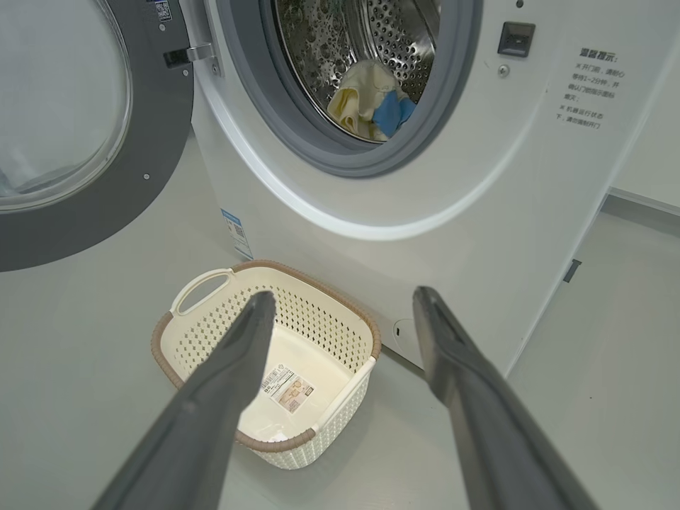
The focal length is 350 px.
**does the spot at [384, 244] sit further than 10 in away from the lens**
Yes.

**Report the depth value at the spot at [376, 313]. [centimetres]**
54 cm.

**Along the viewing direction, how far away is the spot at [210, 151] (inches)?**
24 in.

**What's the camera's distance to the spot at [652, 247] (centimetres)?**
77 cm.

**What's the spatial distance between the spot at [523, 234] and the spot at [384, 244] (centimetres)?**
17 cm.

